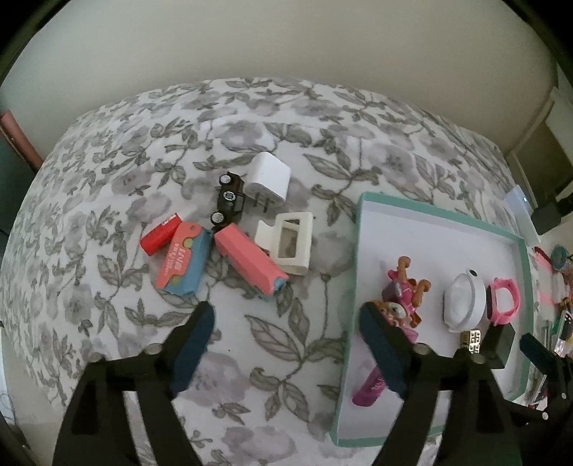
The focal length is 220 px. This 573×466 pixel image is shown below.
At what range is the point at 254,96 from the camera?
31.1cm

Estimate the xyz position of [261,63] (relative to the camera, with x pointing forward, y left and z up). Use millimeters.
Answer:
(333, 48, 373)

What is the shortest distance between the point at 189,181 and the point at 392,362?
266mm

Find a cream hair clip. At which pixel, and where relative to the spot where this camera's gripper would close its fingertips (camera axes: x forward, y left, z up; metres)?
[287, 244], offset (0.056, -0.001, 0.037)

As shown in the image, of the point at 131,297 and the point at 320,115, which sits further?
the point at 320,115

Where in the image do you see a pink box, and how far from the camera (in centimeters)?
(251,264), 16.4 centimeters

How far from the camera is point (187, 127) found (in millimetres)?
284

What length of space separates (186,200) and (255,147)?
10.9 cm

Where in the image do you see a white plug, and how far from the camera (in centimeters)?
(269, 177), 20.1 centimeters

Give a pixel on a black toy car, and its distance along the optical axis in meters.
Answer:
(229, 201), 0.199 meters

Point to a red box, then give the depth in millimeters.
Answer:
[160,238], 195 millimeters

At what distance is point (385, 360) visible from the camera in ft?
0.252

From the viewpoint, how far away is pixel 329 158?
0.252 m

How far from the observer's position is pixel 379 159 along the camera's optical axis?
0.817 ft

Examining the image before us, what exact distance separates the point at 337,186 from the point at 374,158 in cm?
7.3

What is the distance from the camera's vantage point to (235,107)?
0.981ft

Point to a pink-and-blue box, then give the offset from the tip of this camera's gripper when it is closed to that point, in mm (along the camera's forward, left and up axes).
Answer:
(183,264), offset (53, 92, 19)

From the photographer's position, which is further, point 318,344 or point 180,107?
point 180,107

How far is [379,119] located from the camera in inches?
11.31

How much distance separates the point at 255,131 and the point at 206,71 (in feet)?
0.944

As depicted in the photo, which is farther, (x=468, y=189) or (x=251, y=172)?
(x=468, y=189)

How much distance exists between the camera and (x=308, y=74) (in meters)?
0.344

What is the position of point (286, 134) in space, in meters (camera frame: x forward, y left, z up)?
(0.258, -0.001, 0.143)
